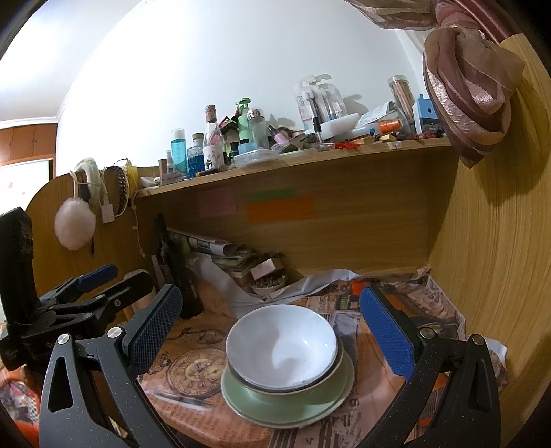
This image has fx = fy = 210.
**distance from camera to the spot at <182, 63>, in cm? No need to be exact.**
around 60 centimetres

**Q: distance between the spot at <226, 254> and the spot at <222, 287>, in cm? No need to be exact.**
around 9 centimetres

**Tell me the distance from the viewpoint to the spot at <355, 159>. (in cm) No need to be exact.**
around 35 centimetres

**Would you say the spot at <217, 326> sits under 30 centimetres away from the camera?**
nope

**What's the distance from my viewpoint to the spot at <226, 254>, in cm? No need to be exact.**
around 57 centimetres

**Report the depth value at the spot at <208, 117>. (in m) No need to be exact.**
around 0.43 metres

